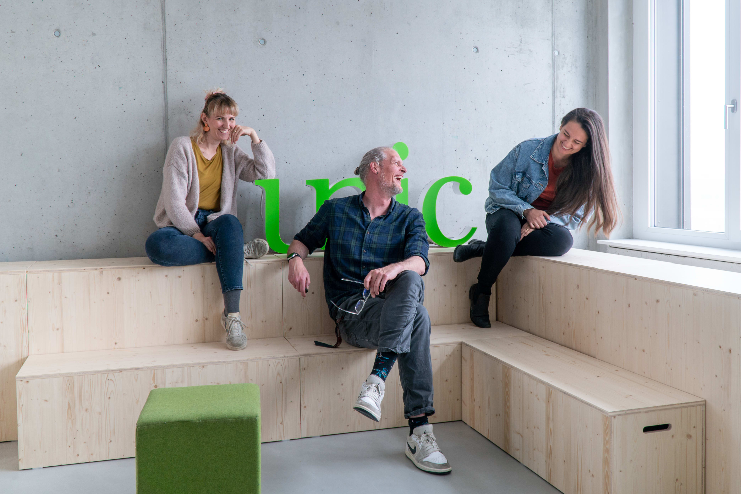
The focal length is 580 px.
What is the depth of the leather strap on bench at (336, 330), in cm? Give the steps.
Edge pixels: (314, 344), (343, 317)
Actual size ≈ 18.6 cm
Apparent size = √((343 − 314)² + (344 − 317)²) = 40 px
Depth = focal length × actual size ÷ apparent size = 580 × 18.6 ÷ 40 = 269.7 cm
